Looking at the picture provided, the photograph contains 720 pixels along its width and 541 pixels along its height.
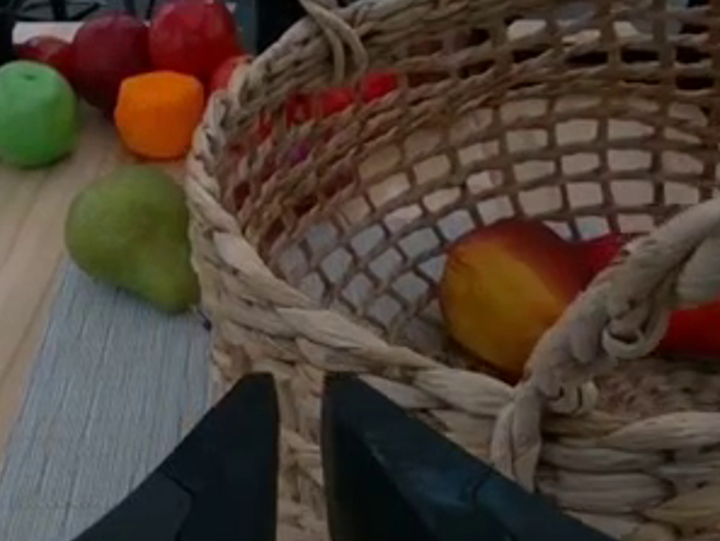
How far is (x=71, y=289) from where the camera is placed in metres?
0.485

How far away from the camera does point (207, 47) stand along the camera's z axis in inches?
25.14

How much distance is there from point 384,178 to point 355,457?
11.10 inches

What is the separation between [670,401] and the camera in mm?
344

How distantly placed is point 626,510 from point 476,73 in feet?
0.737

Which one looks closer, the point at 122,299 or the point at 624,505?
the point at 624,505

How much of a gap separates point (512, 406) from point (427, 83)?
8.38 inches

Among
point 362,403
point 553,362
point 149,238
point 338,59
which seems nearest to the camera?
point 362,403

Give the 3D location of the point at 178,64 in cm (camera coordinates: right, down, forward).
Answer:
(-15.2, -17.2, 64.1)

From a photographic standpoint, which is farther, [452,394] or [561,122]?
[561,122]

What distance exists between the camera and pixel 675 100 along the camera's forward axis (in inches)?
13.50

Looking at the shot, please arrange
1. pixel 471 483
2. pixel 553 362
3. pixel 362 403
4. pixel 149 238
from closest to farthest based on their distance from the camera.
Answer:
pixel 471 483
pixel 362 403
pixel 553 362
pixel 149 238

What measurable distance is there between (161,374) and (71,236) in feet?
0.367

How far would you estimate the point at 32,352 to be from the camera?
43.6cm

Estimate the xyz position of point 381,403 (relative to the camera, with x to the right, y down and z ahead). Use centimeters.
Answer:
(0.2, 1.6, 9.6)

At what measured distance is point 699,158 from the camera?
1.159ft

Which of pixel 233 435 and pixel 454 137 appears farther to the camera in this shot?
pixel 454 137

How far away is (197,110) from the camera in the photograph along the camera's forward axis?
0.608m

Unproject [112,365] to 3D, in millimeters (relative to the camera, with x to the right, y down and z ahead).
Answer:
(-142, 54, 434)

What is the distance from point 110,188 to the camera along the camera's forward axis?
46.3 cm

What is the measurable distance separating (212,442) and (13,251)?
494 mm

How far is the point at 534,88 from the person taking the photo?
1.171 feet
